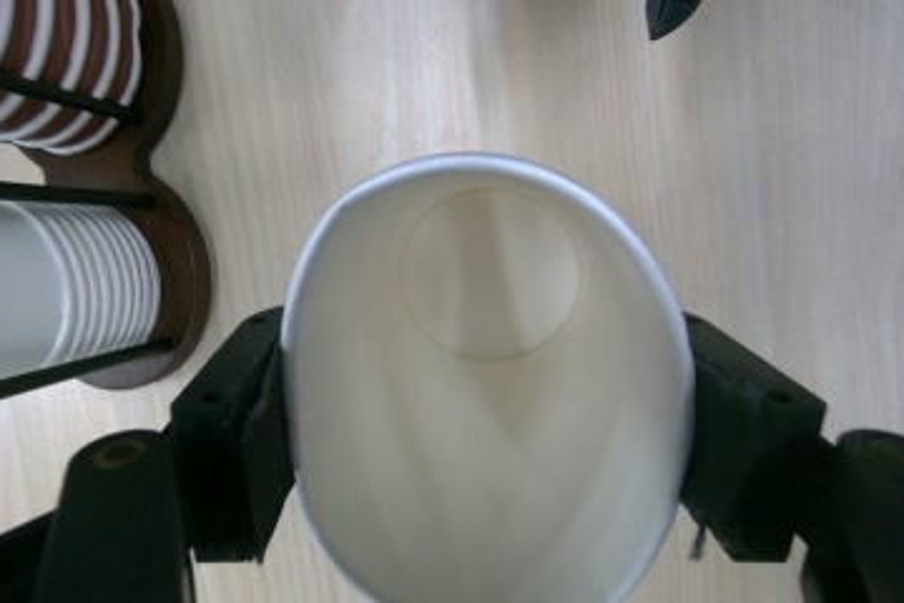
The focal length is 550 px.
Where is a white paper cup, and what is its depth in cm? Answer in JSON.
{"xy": [488, 370], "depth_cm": 15.6}
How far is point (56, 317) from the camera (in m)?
0.20
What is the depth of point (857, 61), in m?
0.17
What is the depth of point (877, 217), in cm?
17.4
